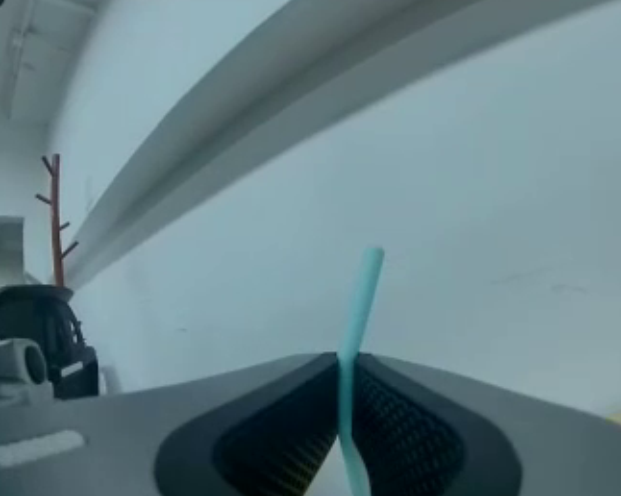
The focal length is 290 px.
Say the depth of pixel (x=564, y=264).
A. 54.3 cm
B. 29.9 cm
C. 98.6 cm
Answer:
B. 29.9 cm
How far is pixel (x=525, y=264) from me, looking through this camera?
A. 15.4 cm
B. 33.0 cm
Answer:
B. 33.0 cm
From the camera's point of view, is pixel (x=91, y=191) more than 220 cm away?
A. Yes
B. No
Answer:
B. No
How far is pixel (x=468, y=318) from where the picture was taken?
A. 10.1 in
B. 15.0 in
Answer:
B. 15.0 in
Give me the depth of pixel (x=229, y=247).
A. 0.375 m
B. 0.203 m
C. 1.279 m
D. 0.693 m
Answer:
D. 0.693 m
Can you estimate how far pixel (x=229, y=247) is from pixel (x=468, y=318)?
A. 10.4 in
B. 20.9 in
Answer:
B. 20.9 in
